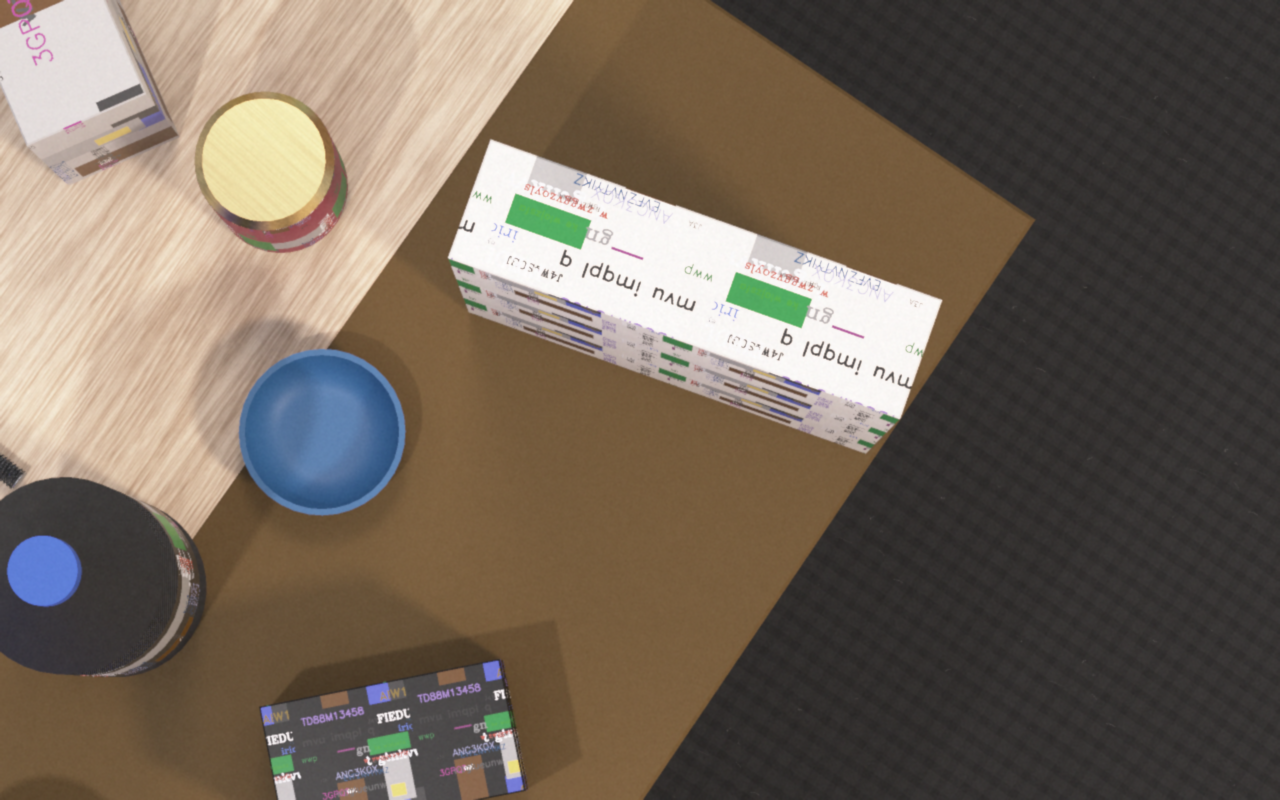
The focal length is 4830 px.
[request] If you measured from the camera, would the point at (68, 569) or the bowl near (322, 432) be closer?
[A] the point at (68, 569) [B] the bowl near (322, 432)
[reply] [A] the point at (68, 569)
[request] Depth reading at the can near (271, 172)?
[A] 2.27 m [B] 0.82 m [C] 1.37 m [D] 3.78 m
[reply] [A] 2.27 m
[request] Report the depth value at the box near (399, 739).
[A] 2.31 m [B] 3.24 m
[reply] [A] 2.31 m
